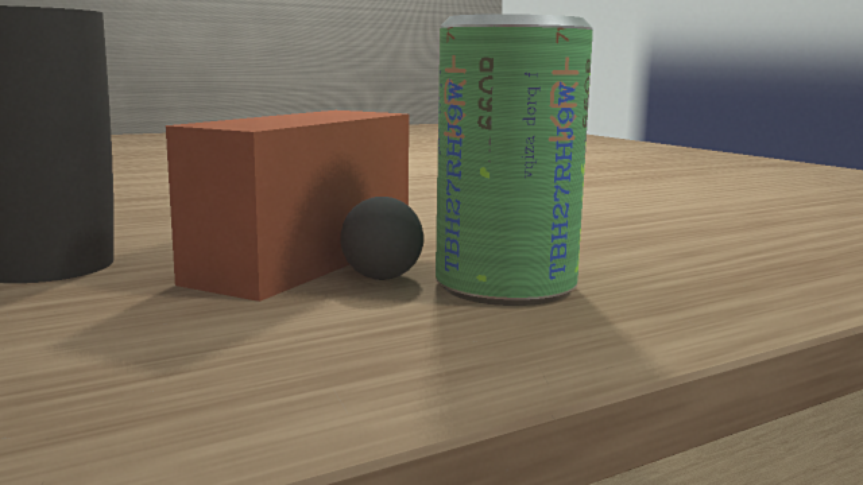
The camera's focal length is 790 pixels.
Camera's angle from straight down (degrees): 77 degrees
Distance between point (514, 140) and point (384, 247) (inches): 3 inches
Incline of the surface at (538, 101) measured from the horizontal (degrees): 90 degrees
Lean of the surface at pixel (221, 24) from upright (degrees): 0 degrees
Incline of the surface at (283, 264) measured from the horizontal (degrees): 90 degrees
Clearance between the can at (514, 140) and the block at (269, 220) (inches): 2 inches
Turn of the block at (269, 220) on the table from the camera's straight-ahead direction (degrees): 27 degrees
